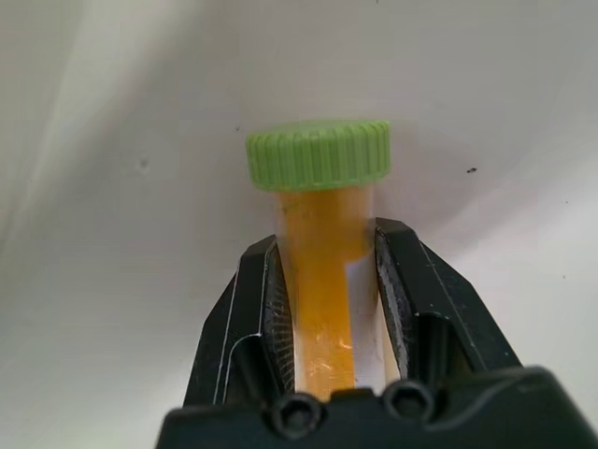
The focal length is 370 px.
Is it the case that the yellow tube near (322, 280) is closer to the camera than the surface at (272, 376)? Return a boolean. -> false
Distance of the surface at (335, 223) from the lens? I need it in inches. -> 3.2 in
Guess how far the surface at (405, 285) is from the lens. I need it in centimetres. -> 7.0 cm
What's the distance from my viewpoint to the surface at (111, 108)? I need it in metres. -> 0.097 m
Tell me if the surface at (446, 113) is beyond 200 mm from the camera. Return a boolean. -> false
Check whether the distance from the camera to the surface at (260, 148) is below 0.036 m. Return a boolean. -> false
